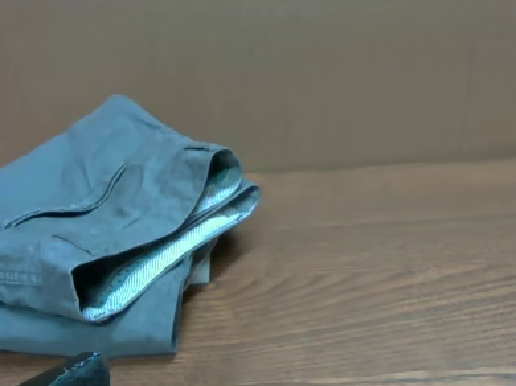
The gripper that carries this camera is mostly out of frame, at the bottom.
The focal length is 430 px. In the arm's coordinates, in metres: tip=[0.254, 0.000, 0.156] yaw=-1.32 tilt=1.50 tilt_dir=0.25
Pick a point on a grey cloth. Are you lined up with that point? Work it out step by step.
Grey cloth: pixel (44, 265)
Spot straight below the gripper: below the picture
Gap right in the picture: about -0.183 m
Gap up in the picture: about 0.168 m
Picture right, in the arm's axes = (cos(yaw), sin(yaw)) = (cos(-1.32), sin(-1.32)) = (0.248, -0.969)
Picture up, in the arm's axes = (-sin(yaw), cos(yaw)) = (0.969, 0.248)
Move = gap right * picture right + gap up * picture up = -0.183 * (0.248, -0.969) + 0.168 * (0.969, 0.248) = (0.117, 0.219) m
Target = tip + move = (0.254, 0.000) + (0.117, 0.219) = (0.371, 0.219) m
Length of the move = sqrt(0.117^2 + 0.219^2) = 0.248 m
Lined up (within 0.02 m)? 0.248 >= 0.02, so no
